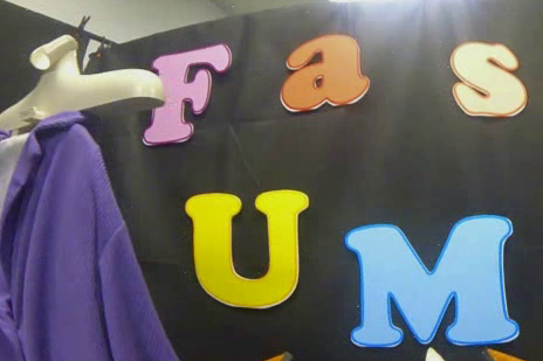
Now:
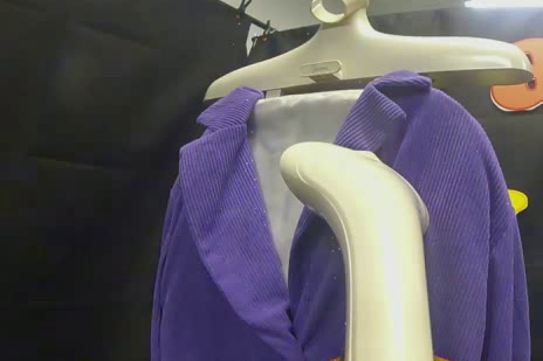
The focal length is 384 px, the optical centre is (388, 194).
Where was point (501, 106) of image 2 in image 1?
[289, 107]
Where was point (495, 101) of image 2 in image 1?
[283, 102]
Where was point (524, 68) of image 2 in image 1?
[143, 91]
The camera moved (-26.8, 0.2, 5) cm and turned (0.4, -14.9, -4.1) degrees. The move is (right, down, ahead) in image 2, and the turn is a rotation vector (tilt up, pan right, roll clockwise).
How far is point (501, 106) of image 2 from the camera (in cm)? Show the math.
Same point in image 1: (289, 107)
Lens distortion: too large to triangulate
Estimated depth: about 87.7 cm
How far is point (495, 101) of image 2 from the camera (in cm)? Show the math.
Same point in image 1: (283, 102)
Lens distortion: too large to triangulate
Estimated depth: about 88.5 cm
